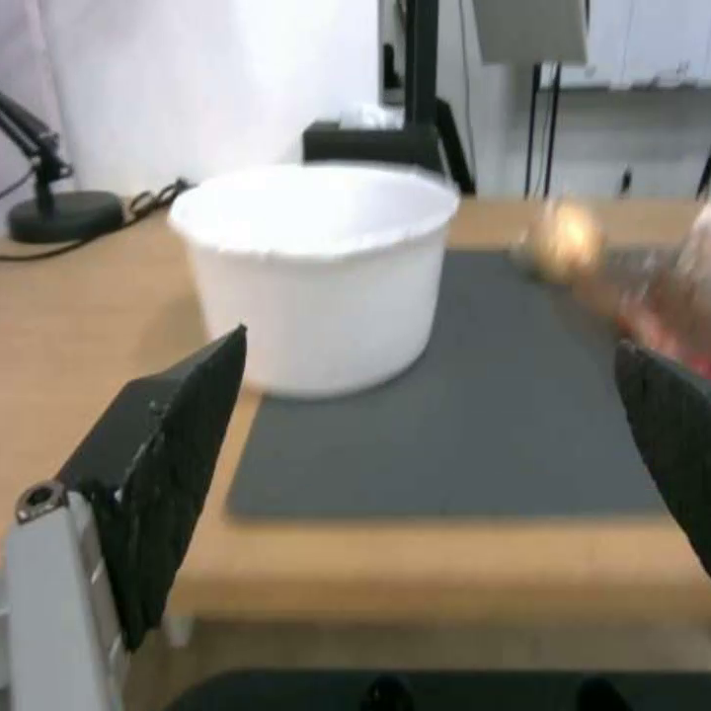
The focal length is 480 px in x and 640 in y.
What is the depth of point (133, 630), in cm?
8.0
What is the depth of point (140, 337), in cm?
44.1
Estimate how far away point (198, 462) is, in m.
0.104
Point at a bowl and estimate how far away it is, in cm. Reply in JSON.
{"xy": [313, 266], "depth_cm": 30.5}
